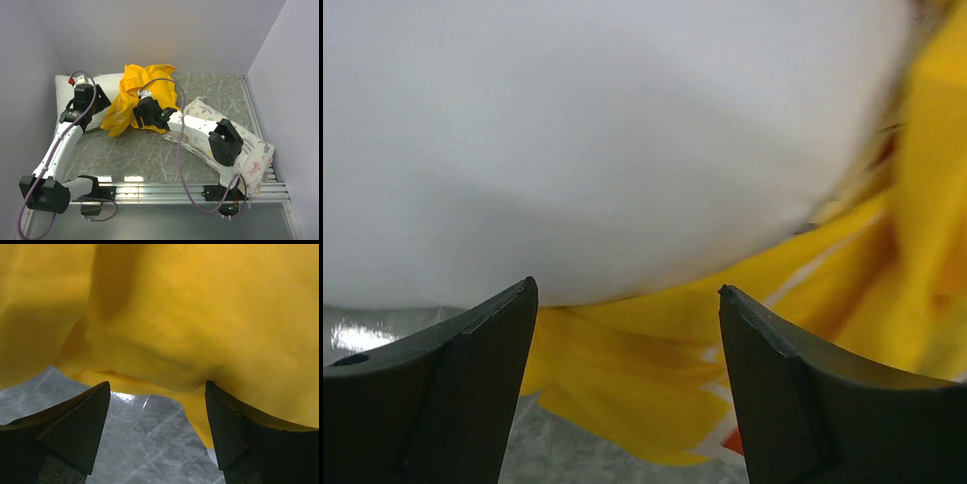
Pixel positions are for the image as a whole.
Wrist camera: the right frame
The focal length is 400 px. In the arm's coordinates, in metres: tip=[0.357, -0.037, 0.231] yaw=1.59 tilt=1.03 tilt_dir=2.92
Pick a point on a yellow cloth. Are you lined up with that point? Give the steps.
Yellow cloth: at (625, 303)
Spot straight below the gripper: (594, 289)
Offset right in the image ≈ 0.014 m
Offset up in the image ≈ -0.006 m
Image right, in the arm's axes = (cos(yaw), sin(yaw)) = (cos(1.59), sin(1.59)) = (-0.019, 1.000)
Image up, in the arm's axes = (-sin(yaw), cos(yaw)) = (-1.000, -0.019)
Move = offset right × image right + offset up × image up = 0.014 × (-0.019, 1.000) + (-0.006) × (-1.000, -0.019) = (0.006, 0.014) m
Target = tip + move = (0.357, -0.037) + (0.006, 0.014) = (0.363, -0.023) m
Distance to move = √(0.006² + 0.014²) = 0.015 m
Lined up (within 0.02 m)? 0.015 < 0.02, so yes
